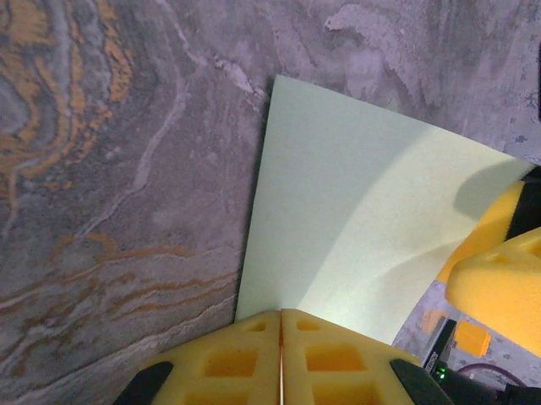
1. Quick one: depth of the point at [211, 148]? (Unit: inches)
That's 2.6 inches.
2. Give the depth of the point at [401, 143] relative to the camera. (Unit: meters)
Estimated at 0.105 meters.
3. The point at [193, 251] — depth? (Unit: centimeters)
The point at [193, 251] sits about 6.9 centimeters away.
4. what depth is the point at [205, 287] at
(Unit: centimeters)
7.4 centimeters.
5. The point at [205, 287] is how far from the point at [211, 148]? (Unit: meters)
Estimated: 0.031 meters.
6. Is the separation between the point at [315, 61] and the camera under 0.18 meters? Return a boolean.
True
